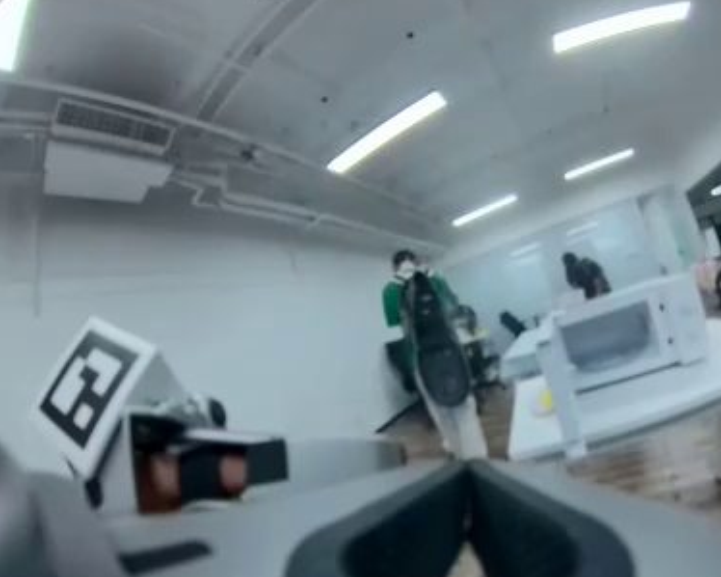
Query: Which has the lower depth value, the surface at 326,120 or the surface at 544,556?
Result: the surface at 544,556
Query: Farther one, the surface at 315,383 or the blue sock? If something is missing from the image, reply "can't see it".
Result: can't see it
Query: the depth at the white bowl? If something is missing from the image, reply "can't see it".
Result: can't see it
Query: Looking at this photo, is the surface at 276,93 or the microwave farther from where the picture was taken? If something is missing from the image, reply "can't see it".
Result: the surface at 276,93
